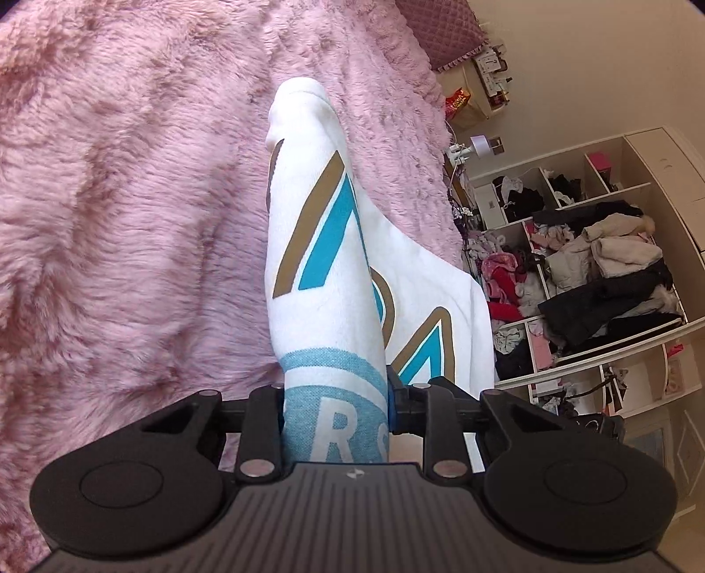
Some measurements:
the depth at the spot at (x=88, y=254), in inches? Approximately 3.7 in.
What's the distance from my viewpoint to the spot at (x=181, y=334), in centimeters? I'd estimate 12.8 cm.
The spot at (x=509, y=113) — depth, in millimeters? Looks like 1880 mm.
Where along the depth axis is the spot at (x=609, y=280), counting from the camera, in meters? About 1.533 m from the camera.
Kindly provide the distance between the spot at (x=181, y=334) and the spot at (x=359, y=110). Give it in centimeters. Estimated: 41.8 cm.
